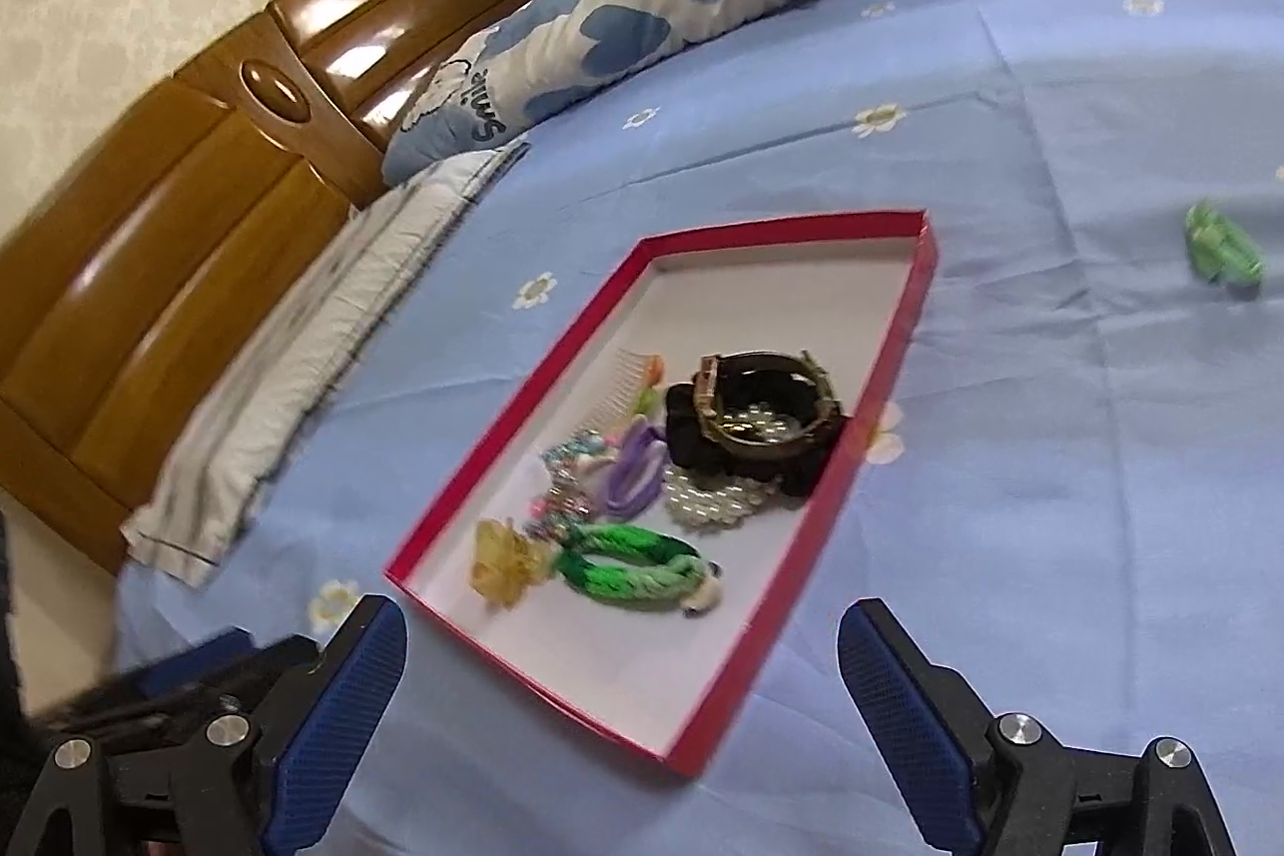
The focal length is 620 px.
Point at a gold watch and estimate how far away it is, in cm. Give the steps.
Pixel: (747, 399)
Opposite edges: (694, 408), (840, 405)
Apparent span = sqrt((840 - 694)^2 + (408 - 405)^2) = 146 px
Physical span ≈ 5.9 cm
Depth = focal length * physical span / apparent span = 620 * 5.9 / 146 = 25.1 cm
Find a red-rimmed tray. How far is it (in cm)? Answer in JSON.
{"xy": [812, 538], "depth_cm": 21.2}
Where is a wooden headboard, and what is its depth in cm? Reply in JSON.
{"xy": [204, 227], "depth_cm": 86.5}
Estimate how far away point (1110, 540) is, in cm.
15.6
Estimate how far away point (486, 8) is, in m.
1.315
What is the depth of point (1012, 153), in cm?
29.3
